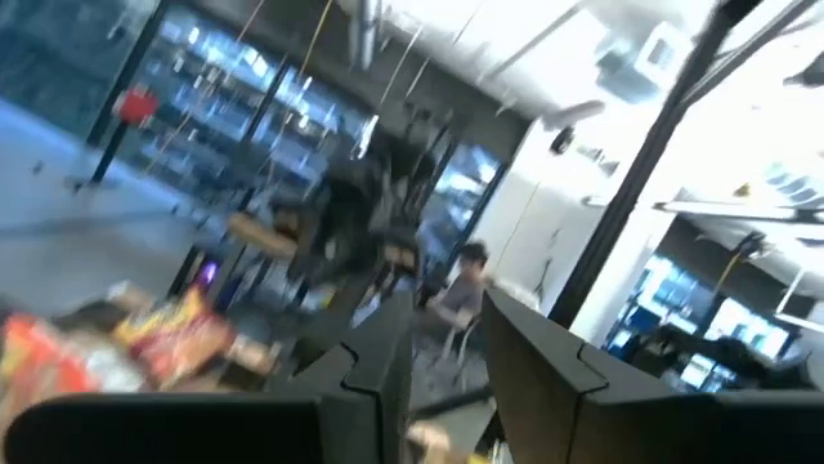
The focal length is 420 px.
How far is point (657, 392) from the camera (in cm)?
5.7
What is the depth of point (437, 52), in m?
4.305
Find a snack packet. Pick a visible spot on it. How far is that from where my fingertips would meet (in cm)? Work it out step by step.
Where the fingertips would meet: at (453, 309), depth ≈ 11.0 cm
Snack packet: at (175, 335), depth ≈ 53.0 cm
Forward = object depth − fingertip depth = 53.0 − 11.0 = 42.0 cm
Right of the fingertips ≈ -31.7 cm
Down from the fingertips ≈ 10.8 cm
Straight-line distance = √(forward² + right² + down²) = √(42.0² + (-31.7)² + 10.8²) = 53.7 cm
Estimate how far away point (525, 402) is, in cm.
7.7
